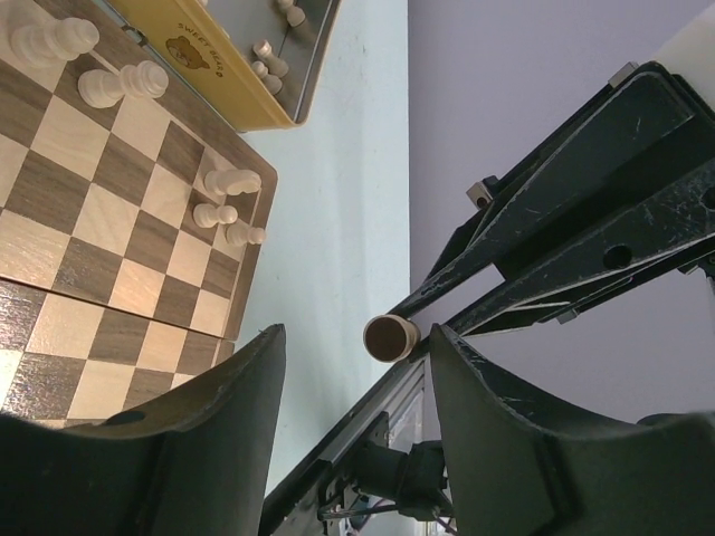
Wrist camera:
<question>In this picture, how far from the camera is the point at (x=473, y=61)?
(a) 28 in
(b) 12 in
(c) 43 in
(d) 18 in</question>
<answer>(a) 28 in</answer>
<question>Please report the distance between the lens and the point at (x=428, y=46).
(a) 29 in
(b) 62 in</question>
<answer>(a) 29 in</answer>
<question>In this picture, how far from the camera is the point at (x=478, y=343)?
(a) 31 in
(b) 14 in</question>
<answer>(a) 31 in</answer>
